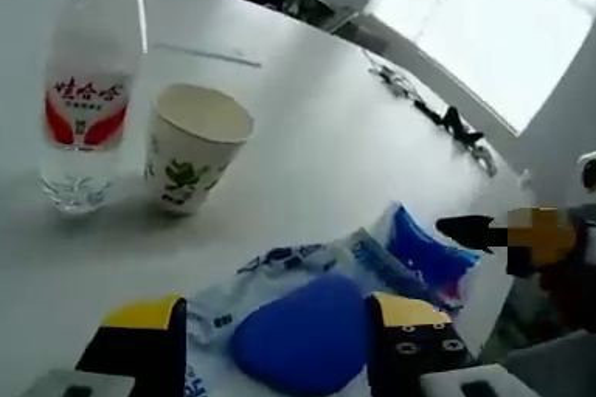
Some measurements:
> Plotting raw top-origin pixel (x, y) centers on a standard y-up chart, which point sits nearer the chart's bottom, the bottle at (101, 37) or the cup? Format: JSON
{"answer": "the bottle"}
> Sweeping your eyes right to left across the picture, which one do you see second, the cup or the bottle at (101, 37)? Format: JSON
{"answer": "the bottle"}
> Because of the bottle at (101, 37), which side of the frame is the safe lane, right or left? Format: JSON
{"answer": "right"}
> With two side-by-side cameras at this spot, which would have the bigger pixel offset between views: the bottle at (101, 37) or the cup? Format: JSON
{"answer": "the bottle"}
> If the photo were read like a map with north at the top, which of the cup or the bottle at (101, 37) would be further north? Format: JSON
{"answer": "the bottle"}
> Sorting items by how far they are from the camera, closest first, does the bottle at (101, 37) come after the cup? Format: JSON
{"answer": "no"}
